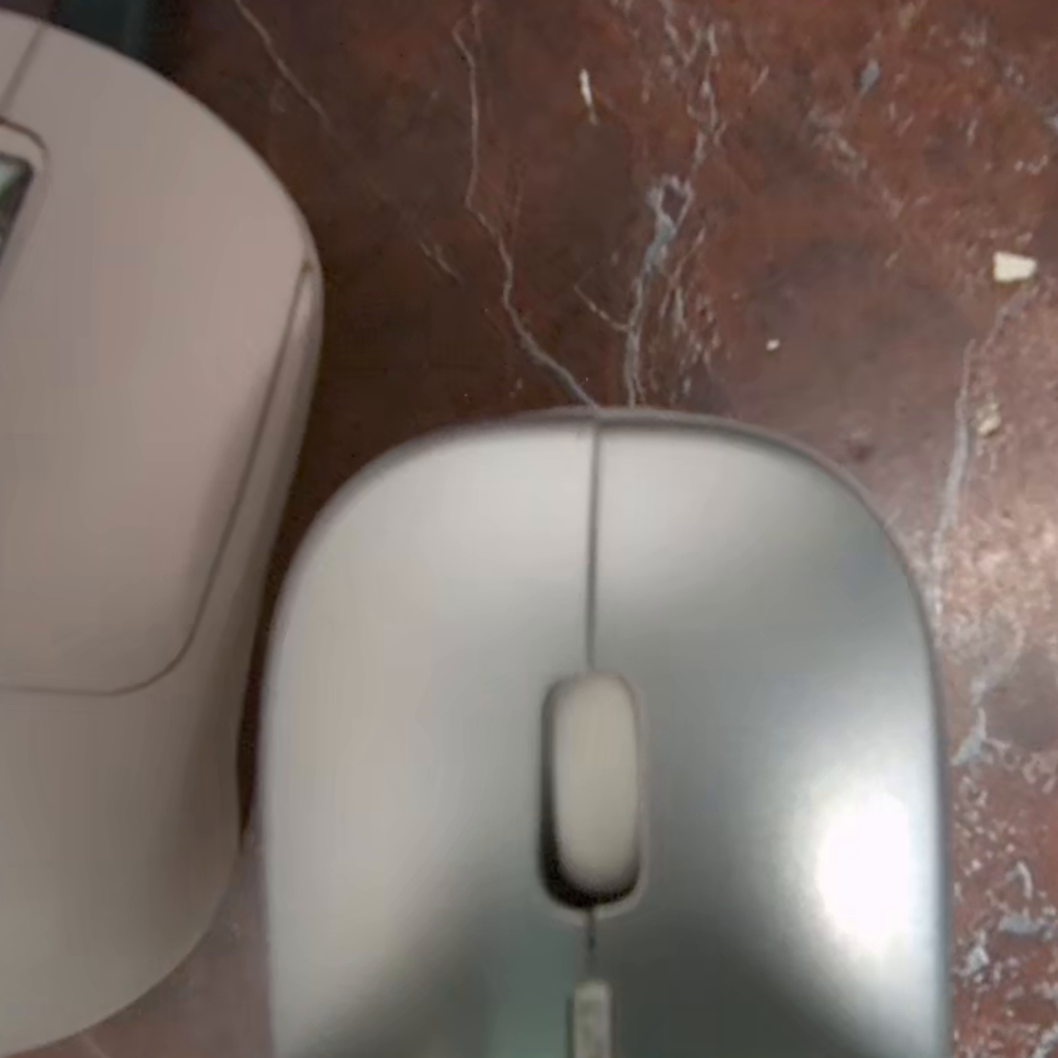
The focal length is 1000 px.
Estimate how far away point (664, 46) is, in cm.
11.1
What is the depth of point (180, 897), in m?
0.114
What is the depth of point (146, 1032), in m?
0.137
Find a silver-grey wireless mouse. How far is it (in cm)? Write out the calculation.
Pixel: (607, 782)
Edge pixels: (269, 940), (945, 932)
Apparent span = √((945 − 269)² + (940 − 932)²) = 676 px
Physical span ≈ 5.4 cm
Depth = focal length × physical span ÷ apparent span = 1000 × 5.4 ÷ 676 = 8.0 cm
